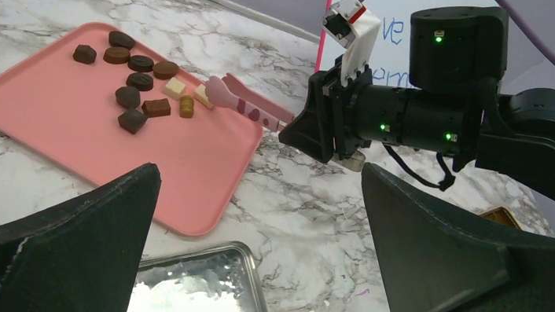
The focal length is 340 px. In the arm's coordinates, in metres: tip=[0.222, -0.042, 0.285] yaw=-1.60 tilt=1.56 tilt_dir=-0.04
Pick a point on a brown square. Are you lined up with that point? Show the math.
Brown square: pixel (156, 107)
Spot straight below the gripper: (152, 303)
Error right in the picture ~ -0.048 m
Error up in the picture ~ 0.233 m
Picture right, in the arm's axes = (cos(yaw), sin(yaw)) = (cos(-1.60), sin(-1.60)) = (-0.029, -1.000)
Picture up, in the arm's axes = (-sin(yaw), cos(yaw)) = (1.000, -0.029)
Move = error right * picture right + error up * picture up = -0.048 * (-0.029, -1.000) + 0.233 * (1.000, -0.029) = (0.234, 0.041) m
New position = tip + move = (0.222, -0.042) + (0.234, 0.041) = (0.456, -0.001) m
Distance to move = sqrt(0.234**2 + 0.041**2) = 0.238 m
Lined up (within 0.02 m)? 0.238 >= 0.02, so no
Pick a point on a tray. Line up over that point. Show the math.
Tray: pixel (46, 103)
Spot straight below the gripper: (152, 303)
Error right in the picture ~ -0.170 m
Error up in the picture ~ 0.205 m
Picture right, in the arm's axes = (cos(yaw), sin(yaw)) = (cos(-1.60), sin(-1.60)) = (-0.029, -1.000)
Picture up, in the arm's axes = (-sin(yaw), cos(yaw)) = (1.000, -0.029)
Move = error right * picture right + error up * picture up = -0.170 * (-0.029, -1.000) + 0.205 * (1.000, -0.029) = (0.210, 0.164) m
New position = tip + move = (0.222, -0.042) + (0.210, 0.164) = (0.432, 0.122) m
Distance to move = sqrt(0.210**2 + 0.164**2) = 0.266 m
Lined up before moving (within 0.02 m)? 0.266 >= 0.02, so no
